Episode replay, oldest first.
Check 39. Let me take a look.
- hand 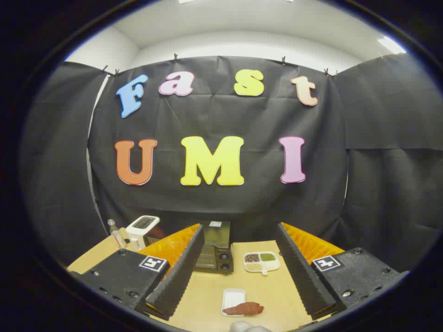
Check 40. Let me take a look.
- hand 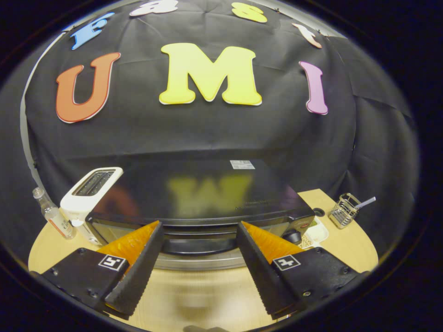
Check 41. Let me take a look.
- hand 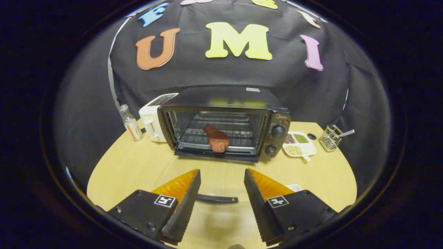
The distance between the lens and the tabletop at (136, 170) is 27 cm.
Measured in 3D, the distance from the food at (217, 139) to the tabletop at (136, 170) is 31 cm.
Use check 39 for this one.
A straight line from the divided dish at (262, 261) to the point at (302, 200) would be 48 cm long.
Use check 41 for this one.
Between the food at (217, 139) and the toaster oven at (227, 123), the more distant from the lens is the toaster oven.
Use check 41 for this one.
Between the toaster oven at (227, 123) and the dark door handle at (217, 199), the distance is 32 cm.
